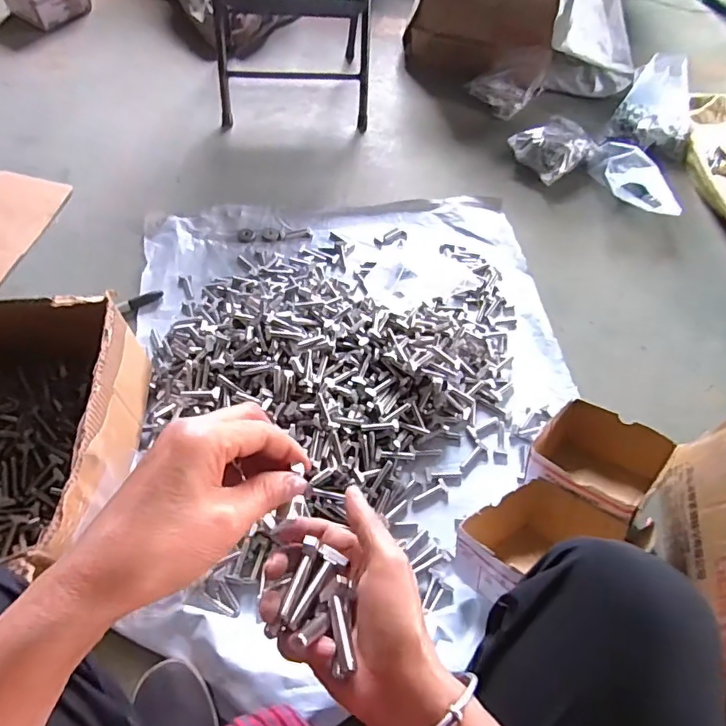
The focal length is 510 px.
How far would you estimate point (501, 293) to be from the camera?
92.8cm

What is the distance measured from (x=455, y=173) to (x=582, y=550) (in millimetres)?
953

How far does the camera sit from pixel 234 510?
24.0 cm

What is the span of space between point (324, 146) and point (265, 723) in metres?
1.080

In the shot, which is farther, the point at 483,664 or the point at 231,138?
the point at 231,138

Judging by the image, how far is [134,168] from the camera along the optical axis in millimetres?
1029

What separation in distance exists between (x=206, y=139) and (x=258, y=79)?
0.247m

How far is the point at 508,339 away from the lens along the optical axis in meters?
0.879

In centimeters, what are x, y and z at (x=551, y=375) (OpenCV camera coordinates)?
(31.6, 2.1, 85.1)

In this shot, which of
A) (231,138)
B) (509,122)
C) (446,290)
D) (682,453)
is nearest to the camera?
(682,453)

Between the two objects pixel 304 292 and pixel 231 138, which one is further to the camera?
pixel 231 138

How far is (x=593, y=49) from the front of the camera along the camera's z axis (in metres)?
1.173

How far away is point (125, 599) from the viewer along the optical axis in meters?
0.209

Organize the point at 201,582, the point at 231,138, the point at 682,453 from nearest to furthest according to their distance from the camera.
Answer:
the point at 201,582, the point at 682,453, the point at 231,138

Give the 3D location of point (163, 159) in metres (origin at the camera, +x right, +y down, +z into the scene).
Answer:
(-0.416, -0.423, 1.054)

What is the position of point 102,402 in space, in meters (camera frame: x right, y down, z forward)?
(-0.302, 0.046, 0.589)

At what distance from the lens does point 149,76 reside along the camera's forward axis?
1201 millimetres

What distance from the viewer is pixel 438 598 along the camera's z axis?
25.73 inches

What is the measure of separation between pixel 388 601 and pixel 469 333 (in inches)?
24.43

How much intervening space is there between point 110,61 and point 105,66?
0.022 metres

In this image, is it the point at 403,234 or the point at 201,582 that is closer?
the point at 201,582

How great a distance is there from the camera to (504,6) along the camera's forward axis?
1156 mm

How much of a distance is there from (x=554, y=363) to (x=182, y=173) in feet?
2.701
